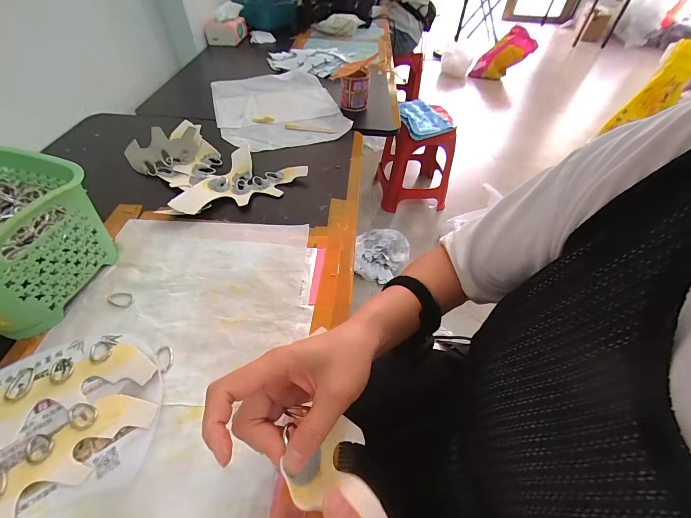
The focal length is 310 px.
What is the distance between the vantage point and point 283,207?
1.604 feet

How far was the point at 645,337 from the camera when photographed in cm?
17.0

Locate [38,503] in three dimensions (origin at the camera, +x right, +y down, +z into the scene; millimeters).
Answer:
(-243, 194, 242)

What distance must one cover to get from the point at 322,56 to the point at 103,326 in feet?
2.94

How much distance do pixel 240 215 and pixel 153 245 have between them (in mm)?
125

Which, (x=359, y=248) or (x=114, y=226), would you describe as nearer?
(x=114, y=226)

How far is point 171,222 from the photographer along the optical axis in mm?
456

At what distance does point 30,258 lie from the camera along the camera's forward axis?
0.30 metres

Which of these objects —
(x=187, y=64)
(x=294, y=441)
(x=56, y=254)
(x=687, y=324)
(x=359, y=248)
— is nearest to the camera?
(x=687, y=324)

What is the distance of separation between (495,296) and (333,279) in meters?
0.19

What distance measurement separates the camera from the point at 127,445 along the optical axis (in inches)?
10.59

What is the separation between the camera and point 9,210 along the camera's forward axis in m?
0.35

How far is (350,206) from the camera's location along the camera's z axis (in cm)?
50.3

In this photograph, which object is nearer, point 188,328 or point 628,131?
point 628,131

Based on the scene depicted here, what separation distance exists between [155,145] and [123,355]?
37.1cm

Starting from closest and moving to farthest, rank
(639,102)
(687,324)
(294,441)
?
(687,324), (294,441), (639,102)

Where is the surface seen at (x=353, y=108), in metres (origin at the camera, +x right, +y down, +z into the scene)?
(0.019, -0.357, 0.727)

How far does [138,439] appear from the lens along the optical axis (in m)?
0.27

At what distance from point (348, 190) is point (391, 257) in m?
0.86

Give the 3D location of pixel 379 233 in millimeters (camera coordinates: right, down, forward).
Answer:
(162, -121, 1441)

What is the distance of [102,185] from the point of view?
604 mm

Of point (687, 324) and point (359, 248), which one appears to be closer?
point (687, 324)

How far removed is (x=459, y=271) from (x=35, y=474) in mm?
429
